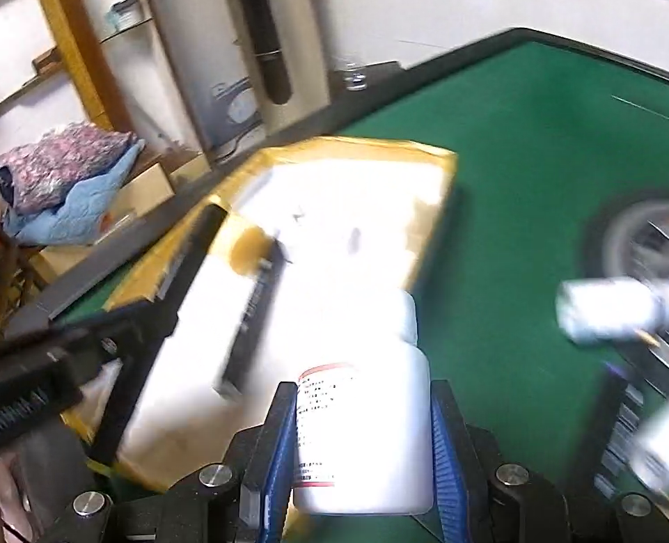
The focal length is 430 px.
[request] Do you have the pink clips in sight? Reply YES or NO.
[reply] NO.
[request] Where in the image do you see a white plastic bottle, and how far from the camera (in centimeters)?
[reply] (367, 420), 8.9 centimeters
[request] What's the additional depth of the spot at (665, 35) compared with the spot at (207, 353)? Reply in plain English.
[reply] Subtracting the depth of the spot at (207, 353) from that of the spot at (665, 35) gives 51.3 centimeters.
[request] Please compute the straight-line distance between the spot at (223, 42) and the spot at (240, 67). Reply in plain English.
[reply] Measured in 3D, the distance from the spot at (223, 42) to the spot at (240, 67) is 15.6 centimeters.
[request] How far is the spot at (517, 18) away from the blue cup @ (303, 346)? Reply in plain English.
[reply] I can't see the blue cup here.
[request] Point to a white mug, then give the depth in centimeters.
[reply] This image doesn't seem to have a white mug in it.
